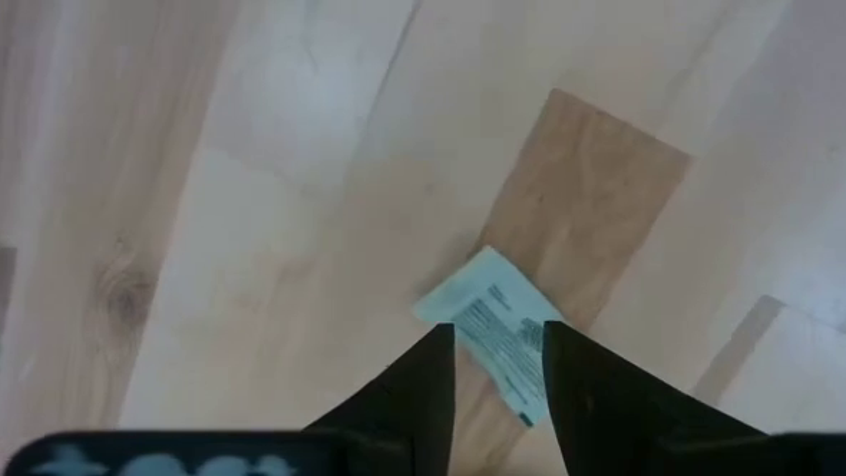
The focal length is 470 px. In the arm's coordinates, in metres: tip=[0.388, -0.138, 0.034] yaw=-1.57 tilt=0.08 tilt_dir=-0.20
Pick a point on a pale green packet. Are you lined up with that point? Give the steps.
Pale green packet: at (488, 300)
Spot straight below the gripper: (491, 288)
Offset right in the picture ≈ -0.001 m
Offset up in the picture ≈ -0.004 m
Picture right, in the arm's axes = (cos(yaw), sin(yaw)) = (cos(-1.57), sin(-1.57)) = (0.001, -1.000)
Picture up, in the arm's axes = (-sin(yaw), cos(yaw)) = (1.000, 0.001)
Move = offset right · picture right + offset up · picture up = -0.001 · (0.001, -1.000) + (-0.004) · (1.000, 0.001) = (-0.004, 0.001) m
Target = tip + move = (0.388, -0.138) + (-0.004, 0.001) = (0.384, -0.137) m
Length of the move = √((-0.004)² + 0.001²) = 0.004 m
Lined up (within 0.02 m)? 0.004 < 0.02, so yes
